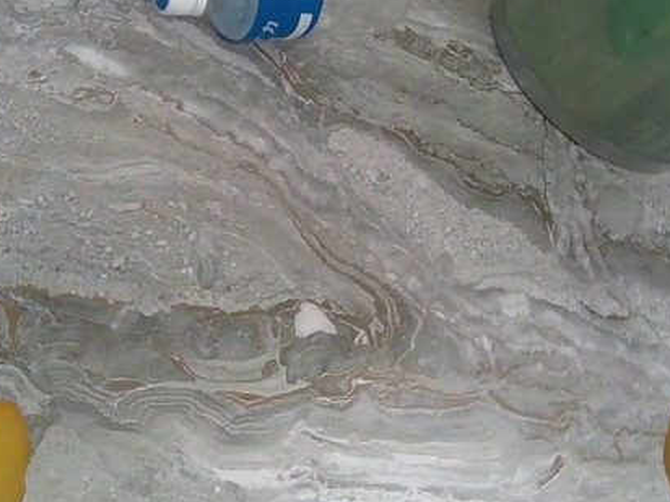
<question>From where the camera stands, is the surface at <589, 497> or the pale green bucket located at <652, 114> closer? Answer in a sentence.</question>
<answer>In the comparison between the surface at <589, 497> and the pale green bucket located at <652, 114>, the closer to the camera is the surface at <589, 497>.</answer>
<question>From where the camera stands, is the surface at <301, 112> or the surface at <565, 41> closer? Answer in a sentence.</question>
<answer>In the comparison between the surface at <301, 112> and the surface at <565, 41>, the closer to the camera is the surface at <301, 112>.</answer>
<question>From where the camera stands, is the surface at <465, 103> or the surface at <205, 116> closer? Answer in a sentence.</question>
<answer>In the comparison between the surface at <465, 103> and the surface at <205, 116>, the closer to the camera is the surface at <205, 116>.</answer>
